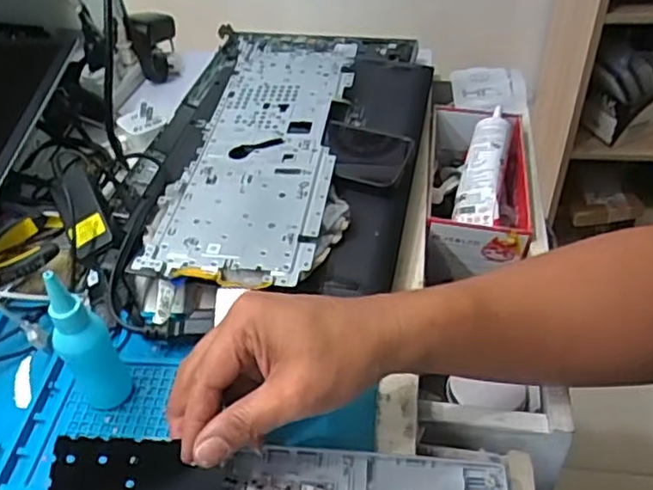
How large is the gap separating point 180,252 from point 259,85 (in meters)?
0.260

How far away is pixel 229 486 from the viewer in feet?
1.334

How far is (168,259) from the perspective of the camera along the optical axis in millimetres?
499

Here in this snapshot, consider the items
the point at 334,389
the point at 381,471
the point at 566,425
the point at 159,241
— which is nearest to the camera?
the point at 334,389

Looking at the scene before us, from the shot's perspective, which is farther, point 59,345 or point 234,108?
point 234,108

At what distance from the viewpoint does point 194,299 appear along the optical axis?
527 mm

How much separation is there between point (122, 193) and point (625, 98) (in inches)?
36.03

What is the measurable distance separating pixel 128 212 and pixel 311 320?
292mm

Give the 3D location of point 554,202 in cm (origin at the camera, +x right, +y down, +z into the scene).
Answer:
(46.4, -8.7, 134.3)

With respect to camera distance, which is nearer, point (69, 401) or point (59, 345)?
point (59, 345)

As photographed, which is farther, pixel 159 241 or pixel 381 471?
pixel 159 241

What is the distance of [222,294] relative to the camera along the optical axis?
1.565 feet

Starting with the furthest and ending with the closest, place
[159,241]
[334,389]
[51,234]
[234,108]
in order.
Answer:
[234,108]
[51,234]
[159,241]
[334,389]

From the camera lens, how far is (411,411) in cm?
44.6

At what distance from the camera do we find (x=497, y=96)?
30.04 inches

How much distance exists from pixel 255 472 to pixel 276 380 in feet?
0.296

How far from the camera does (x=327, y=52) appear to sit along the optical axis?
0.735 metres

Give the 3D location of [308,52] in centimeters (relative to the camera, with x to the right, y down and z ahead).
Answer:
(-2.0, -22.1, 73.6)

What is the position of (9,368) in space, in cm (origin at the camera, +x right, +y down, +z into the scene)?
(-24.8, 9.6, 48.8)

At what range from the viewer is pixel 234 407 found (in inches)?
14.35

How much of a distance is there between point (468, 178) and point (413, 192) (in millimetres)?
76

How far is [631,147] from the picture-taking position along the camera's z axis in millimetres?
1235

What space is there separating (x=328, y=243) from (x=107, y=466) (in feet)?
0.783
